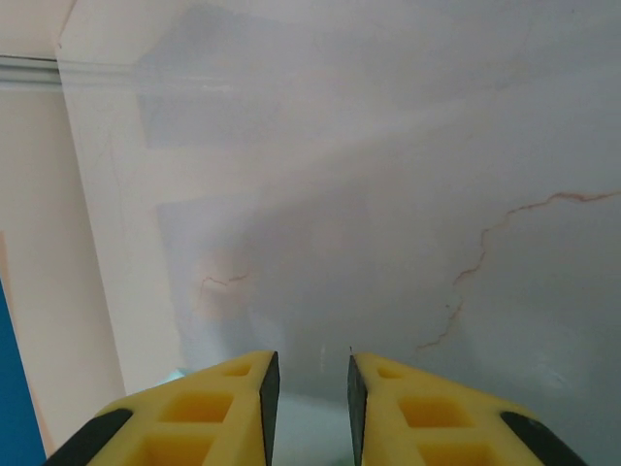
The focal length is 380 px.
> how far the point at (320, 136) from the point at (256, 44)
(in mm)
Somewhere around 66 mm.
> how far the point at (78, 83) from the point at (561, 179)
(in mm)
Somewhere around 570 mm.
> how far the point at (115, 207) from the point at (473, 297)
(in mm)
Somewhere around 455 mm.
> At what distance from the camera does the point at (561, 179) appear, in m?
Close to 0.104 m.
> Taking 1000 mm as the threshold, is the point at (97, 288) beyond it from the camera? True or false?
false
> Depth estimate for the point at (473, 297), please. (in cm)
It's 13.1 cm away.
